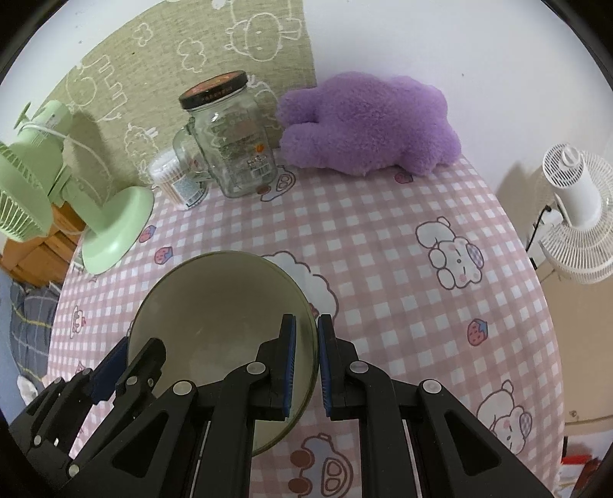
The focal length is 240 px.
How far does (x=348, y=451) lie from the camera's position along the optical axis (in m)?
0.127

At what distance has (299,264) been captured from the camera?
0.212 meters

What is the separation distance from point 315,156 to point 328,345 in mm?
214

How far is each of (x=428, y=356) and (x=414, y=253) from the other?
0.093 meters

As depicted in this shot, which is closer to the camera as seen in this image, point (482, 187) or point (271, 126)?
point (482, 187)

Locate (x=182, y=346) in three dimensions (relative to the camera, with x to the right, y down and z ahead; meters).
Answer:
(-0.087, 0.060, 0.145)

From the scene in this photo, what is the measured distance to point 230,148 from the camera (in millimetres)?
212

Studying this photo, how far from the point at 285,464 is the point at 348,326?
0.401 ft

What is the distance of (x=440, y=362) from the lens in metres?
0.148

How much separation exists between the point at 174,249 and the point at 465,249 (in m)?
0.313

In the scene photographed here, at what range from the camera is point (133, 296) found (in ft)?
0.731

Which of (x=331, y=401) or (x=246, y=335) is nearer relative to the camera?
(x=331, y=401)

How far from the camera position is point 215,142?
0.204 m

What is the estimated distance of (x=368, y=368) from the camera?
76 millimetres

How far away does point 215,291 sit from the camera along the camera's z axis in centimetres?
15.4

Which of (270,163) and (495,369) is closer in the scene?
(495,369)

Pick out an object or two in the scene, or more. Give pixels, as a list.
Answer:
- white fan [579, 207]

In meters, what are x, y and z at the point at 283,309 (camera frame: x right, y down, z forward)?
(-0.012, 0.027, 0.133)
